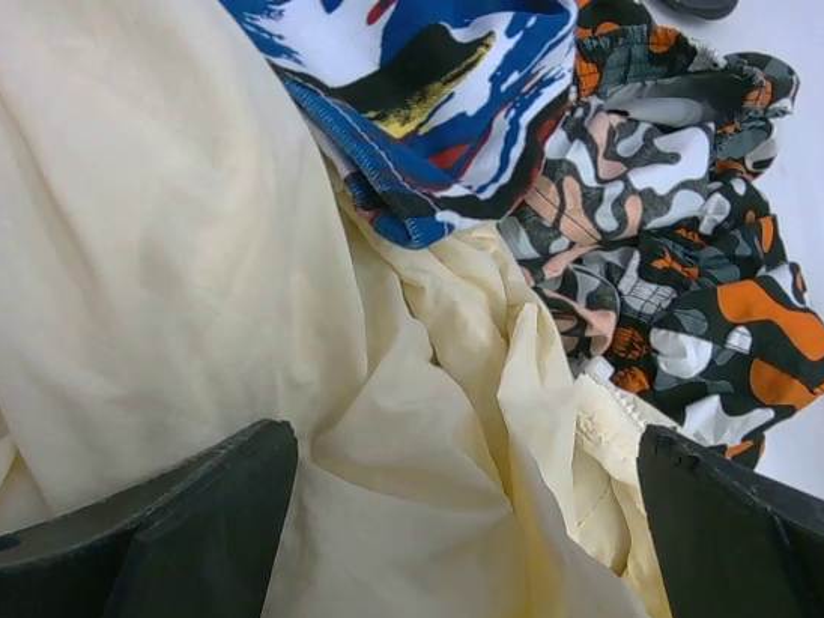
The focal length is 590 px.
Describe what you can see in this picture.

Two dark gripper fingers are over a crumpled cream cloth, with a blue, white and red patterned fabric and some camouflage-print fabric beside it on a white surface.

Could you tell me how far to the left or right the cream cloth at (x=223, y=301) is from the fingers?

About 5.0 cm left, I think.

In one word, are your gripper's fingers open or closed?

Open

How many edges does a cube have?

A cube has twelve edges.

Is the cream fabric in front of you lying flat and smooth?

No, it's wrinkled.

